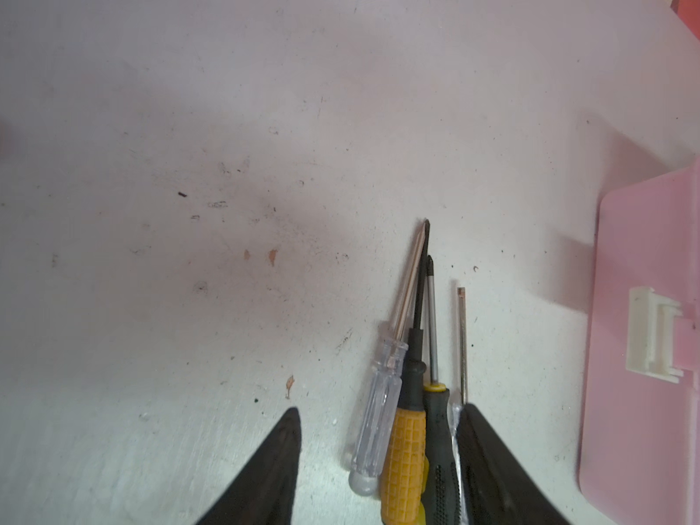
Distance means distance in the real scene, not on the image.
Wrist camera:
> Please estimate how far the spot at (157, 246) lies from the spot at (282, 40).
12.5 cm
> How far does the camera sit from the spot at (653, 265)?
19.8 cm
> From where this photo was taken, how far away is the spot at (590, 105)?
26.1 cm
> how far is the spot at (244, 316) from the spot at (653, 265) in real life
28.4 cm
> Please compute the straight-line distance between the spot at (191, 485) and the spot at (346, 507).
7.9 cm
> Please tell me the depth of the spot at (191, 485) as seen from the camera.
14.3 cm
